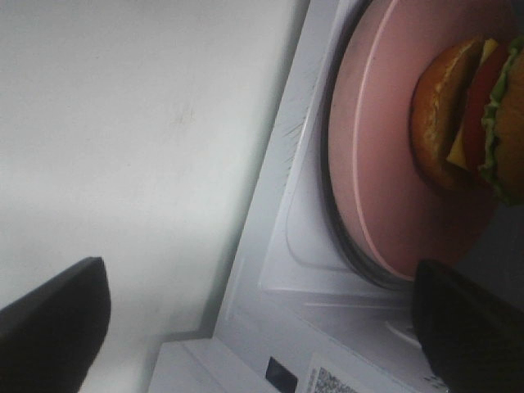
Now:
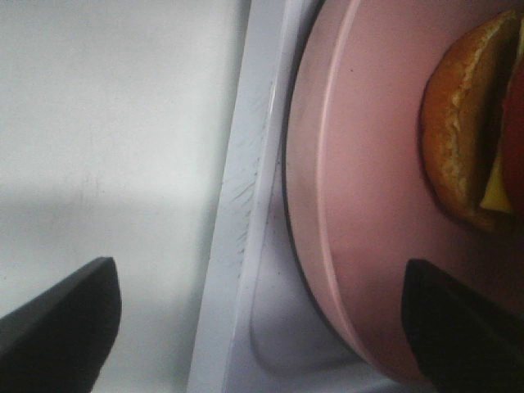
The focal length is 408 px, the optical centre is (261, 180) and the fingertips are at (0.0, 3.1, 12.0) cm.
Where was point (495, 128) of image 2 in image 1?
[462, 109]
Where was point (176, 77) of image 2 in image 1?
[249, 46]
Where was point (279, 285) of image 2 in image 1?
[307, 200]
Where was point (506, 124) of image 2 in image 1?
[468, 104]
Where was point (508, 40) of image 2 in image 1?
[475, 54]
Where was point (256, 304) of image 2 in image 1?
[292, 207]
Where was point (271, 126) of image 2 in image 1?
[318, 87]
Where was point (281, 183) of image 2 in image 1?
[319, 128]
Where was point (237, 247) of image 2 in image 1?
[285, 166]
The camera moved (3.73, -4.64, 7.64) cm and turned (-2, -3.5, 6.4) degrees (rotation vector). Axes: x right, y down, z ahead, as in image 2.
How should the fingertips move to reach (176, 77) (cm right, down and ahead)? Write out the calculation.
Match in image 1: (249, 46)
Lens distortion: small
Corrected for the turn = (249, 46) rotated by (2, 3.5, -6.4) degrees = (258, 31)
Shift in x = 258 − 176 = 82 px
Pixels from centre = 258 − 261 = -3 px
Depth = (focal length × move right − pixels from centre × move ahead) ÷ shift = (408 × 3.73 − (-3) × 7.64) ÷ 82 = (1521.84 − (-22.92)) ÷ 82 = 1544.76 ÷ 82 = 18.8 cm
Right of the camera = (x − centre x) × depth ÷ focal length = (176 − 261) × 18.8 ÷ 408 = -3.9 cm
Down from the camera = (y − centre y) × depth ÷ focal length = (77 − 180) × 18.8 ÷ 408 = -4.7 cm
Offset = (right, down, depth) − fingertips = (-3.9, -4.7, 18.8) − (0.0, 3.1, 12.0) = (-3.9, -7.8, 6.8) cm
Between the fingers? no
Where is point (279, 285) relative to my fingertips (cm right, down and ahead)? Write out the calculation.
Match in image 1: (307, 200)
Lens distortion: small
Corrected for the turn = (307, 200) rotated by (2, 3.5, -6.4) degrees = (334, 179)
Shift in y = 179 − 285 = -106 px
Pixels from centre = 179 − 180 = -1 px
Depth = (focal length × move down − pixels from centre × move ahead) ÷ shift = (408 × (-4.64) − (-1) × 7.64) ÷ (-106) = (-1893.12 − (-7.64)) ÷ (-106) = -1885.48 ÷ (-106) = 17.8 cm
Right of the camera = (x − centre x) × depth ÷ focal length = (279 − 261) × 17.8 ÷ 408 = 0.8 cm
Down from the camera = (y − centre y) × depth ÷ focal length = (285 − 180) × 17.8 ÷ 408 = 4.6 cm
Offset = (right, down, depth) − fingertips = (0.8, 4.6, 17.8) − (0.0, 3.1, 12.0) = (0.8, 1.5, 5.8) cm
Between the fingers? no
